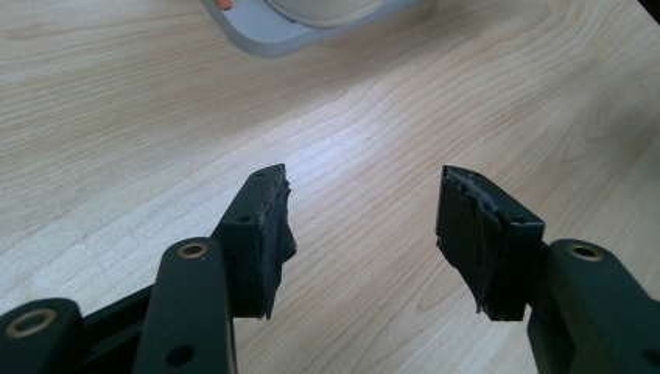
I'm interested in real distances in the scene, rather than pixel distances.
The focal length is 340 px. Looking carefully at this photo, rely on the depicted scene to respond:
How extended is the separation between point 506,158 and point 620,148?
0.147 metres

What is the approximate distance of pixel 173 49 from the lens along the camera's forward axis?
18.6 cm

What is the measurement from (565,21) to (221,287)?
447 mm

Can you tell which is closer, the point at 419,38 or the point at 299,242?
the point at 299,242

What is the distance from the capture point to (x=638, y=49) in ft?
1.299

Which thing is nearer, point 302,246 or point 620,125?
point 302,246

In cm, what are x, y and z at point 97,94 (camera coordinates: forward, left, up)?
(16.3, 11.3, 4.5)

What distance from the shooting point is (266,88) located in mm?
198

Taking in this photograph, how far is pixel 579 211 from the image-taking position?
0.255 m

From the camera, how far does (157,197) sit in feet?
0.512

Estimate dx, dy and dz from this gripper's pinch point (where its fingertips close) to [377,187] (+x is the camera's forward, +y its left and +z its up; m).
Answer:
(0.088, -0.018, 0.002)

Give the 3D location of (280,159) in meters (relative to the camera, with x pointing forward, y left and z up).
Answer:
(0.185, 0.027, 0.015)

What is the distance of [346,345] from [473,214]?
0.107 meters

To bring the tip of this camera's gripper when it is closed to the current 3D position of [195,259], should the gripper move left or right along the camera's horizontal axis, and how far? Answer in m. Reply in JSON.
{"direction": "left", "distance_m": 0.037}

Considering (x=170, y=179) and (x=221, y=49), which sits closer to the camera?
(x=170, y=179)

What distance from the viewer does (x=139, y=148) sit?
161mm

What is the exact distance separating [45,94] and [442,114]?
229 mm

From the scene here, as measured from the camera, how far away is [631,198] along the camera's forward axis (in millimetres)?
284

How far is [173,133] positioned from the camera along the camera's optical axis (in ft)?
0.555

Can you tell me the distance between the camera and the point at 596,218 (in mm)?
258

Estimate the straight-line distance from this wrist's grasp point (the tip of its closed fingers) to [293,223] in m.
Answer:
0.071

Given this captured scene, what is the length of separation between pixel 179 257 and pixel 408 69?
221mm

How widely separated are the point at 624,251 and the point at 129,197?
336 millimetres

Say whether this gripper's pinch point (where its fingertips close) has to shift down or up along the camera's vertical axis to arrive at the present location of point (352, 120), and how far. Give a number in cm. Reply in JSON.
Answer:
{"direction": "up", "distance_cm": 4.3}

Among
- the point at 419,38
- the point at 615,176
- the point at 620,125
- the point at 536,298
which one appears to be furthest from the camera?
the point at 620,125

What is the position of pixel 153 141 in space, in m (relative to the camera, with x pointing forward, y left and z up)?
(0.164, 0.086, 0.023)

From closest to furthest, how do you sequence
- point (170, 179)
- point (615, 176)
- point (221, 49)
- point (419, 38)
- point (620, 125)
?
point (170, 179) < point (221, 49) < point (419, 38) < point (615, 176) < point (620, 125)
